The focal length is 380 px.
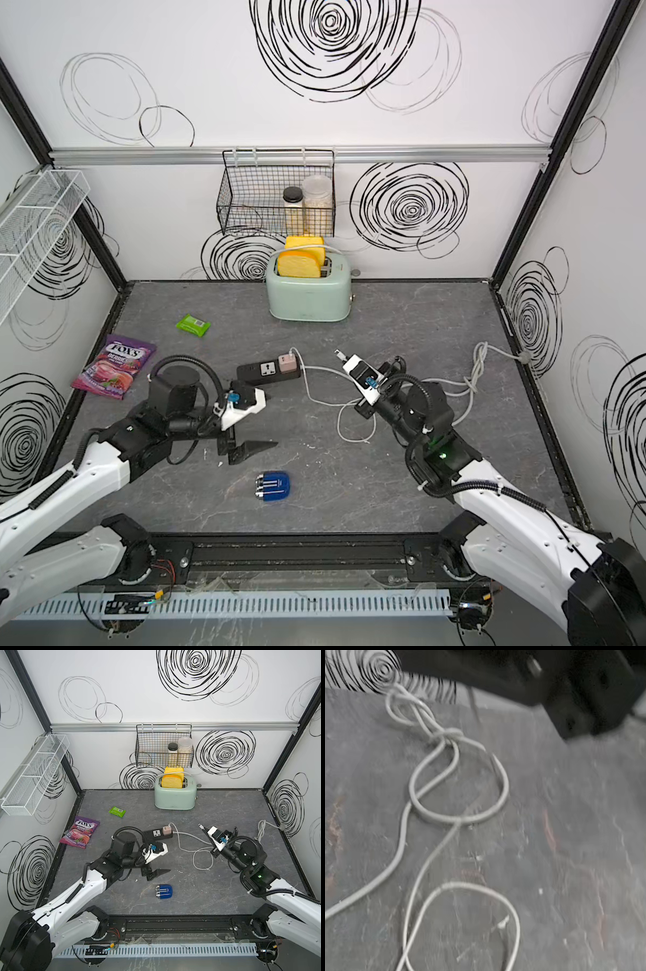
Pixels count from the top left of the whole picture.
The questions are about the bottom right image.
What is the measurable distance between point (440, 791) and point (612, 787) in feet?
0.754

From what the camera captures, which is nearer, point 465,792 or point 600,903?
point 600,903

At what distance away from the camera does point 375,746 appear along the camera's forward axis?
0.589 metres

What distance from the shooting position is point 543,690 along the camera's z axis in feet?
0.640

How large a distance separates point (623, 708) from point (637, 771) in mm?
402

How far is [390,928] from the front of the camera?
35.5 centimetres

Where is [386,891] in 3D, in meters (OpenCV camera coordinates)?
(-0.105, 0.080, 0.387)

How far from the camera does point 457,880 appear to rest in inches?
15.78

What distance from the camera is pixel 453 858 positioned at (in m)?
0.425

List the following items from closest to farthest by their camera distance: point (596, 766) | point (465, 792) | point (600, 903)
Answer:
point (600, 903), point (465, 792), point (596, 766)

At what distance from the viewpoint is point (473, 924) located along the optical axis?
0.362 m

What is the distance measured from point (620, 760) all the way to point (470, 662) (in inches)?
17.75

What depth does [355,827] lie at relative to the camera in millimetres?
457

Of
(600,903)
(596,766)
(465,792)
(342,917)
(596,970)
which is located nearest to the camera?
(596,970)

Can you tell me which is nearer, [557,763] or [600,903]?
[600,903]

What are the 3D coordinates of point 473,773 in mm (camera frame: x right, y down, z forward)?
(-20, -46, 544)

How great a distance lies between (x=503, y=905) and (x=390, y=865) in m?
0.132

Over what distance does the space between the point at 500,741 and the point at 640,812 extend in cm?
23.0

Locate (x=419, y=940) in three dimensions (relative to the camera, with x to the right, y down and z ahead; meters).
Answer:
(-0.063, 0.115, 0.347)

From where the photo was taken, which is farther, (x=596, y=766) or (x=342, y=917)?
(x=596, y=766)

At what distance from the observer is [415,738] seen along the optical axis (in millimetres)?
610

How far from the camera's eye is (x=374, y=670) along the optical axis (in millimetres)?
766

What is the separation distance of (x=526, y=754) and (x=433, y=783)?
0.153 m
